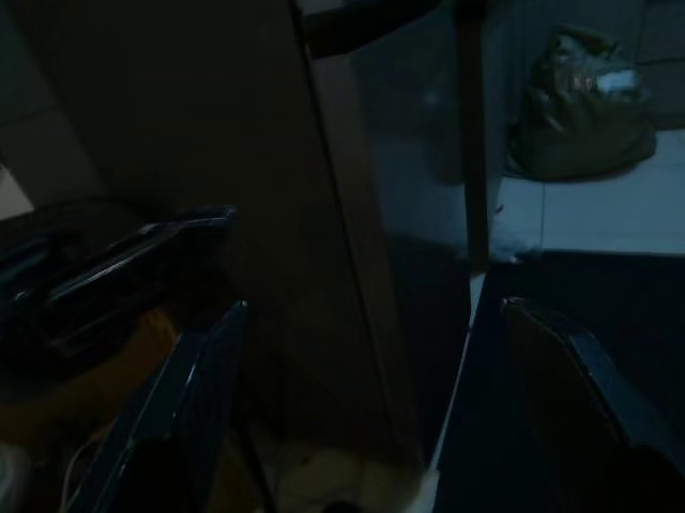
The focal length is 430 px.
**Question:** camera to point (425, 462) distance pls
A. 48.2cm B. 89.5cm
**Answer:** B.

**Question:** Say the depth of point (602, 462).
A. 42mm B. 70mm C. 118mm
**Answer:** B.

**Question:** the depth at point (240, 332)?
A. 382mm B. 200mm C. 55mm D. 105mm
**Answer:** D.

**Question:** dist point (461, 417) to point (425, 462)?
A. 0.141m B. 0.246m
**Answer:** A.

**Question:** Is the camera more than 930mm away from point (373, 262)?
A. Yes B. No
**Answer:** B.

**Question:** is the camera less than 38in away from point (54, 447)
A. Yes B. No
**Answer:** A.

